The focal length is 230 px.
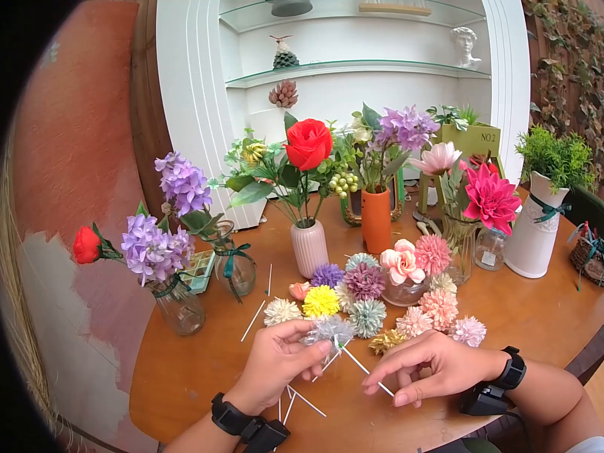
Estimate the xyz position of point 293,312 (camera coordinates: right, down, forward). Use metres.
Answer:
(-0.017, 0.139, 0.362)

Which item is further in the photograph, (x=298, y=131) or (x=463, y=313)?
(x=463, y=313)

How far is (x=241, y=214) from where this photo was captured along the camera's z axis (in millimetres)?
648

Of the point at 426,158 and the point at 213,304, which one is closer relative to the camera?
the point at 426,158

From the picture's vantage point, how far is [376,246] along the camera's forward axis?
47.1 cm

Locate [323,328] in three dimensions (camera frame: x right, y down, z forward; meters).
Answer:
(0.021, 0.111, 0.236)

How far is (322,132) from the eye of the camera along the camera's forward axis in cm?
24.4

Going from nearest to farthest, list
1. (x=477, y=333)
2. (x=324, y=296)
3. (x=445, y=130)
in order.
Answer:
(x=477, y=333)
(x=324, y=296)
(x=445, y=130)

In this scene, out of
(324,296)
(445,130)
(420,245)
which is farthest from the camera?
(445,130)

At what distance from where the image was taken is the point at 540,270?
283mm

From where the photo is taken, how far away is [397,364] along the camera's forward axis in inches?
6.89

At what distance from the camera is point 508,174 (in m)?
0.517

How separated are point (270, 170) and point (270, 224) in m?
0.380

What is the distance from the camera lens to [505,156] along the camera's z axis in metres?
0.490

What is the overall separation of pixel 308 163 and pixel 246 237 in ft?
1.442

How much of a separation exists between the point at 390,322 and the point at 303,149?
28.9cm

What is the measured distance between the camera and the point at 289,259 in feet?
1.769

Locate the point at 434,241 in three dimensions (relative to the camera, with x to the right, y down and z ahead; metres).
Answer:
(0.193, 0.021, 0.301)

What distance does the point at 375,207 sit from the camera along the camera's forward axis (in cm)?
44.2

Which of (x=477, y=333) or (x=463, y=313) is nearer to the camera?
(x=477, y=333)

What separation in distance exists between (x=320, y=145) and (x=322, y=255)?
0.234 m

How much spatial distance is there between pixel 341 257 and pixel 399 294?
208 mm

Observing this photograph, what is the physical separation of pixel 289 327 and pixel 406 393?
149mm
